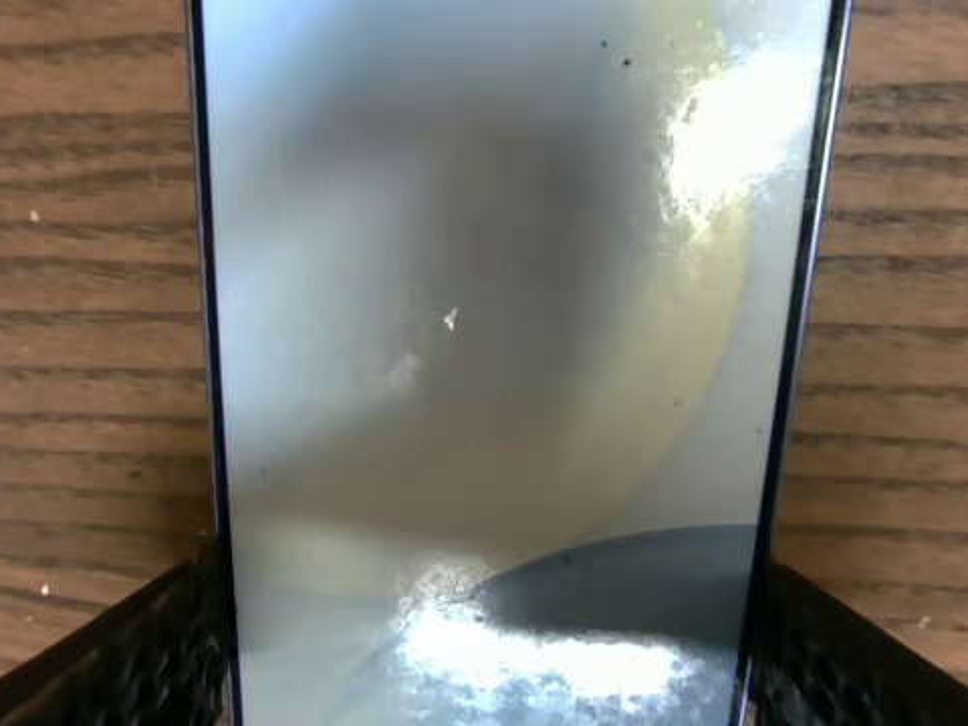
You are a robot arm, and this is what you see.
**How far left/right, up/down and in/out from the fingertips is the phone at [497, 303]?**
That's 1mm right, 42mm up and 10mm forward.

